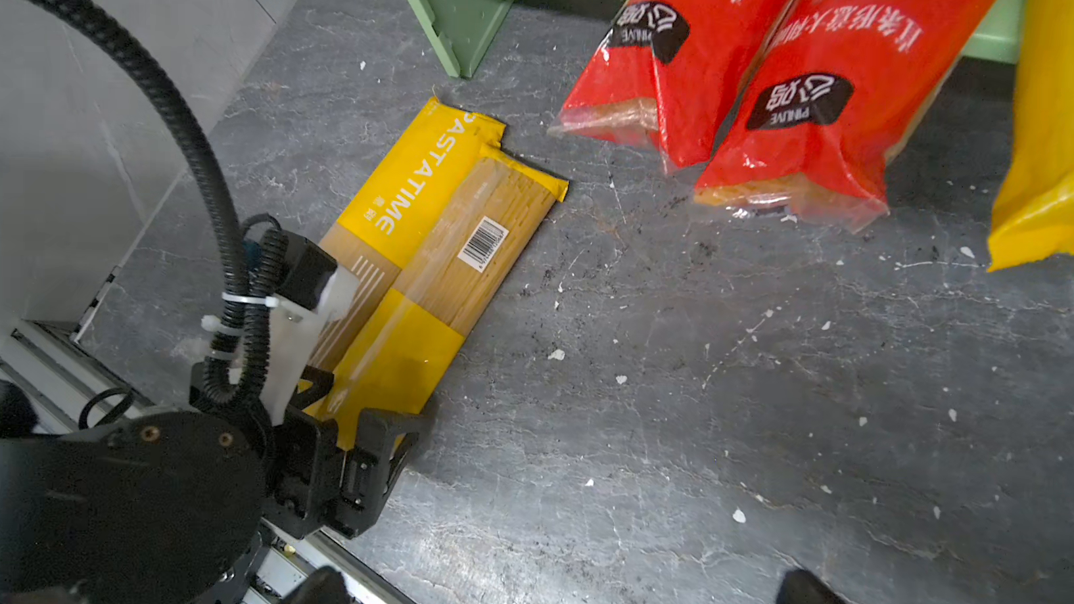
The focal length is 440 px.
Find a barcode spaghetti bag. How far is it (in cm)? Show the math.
Position in the image: (874, 32)
Opposite edges: (780, 26), (927, 106)
Apparent span = sqrt((927 - 780)**2 + (106 - 26)**2) = 167 px
True span ~ 6.9 cm
Distance from the camera = focal length * true span / apparent span = 440 * 6.9 / 167 = 18.2 cm
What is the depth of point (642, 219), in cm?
35.2
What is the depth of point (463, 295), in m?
0.344
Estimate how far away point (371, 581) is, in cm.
32.6
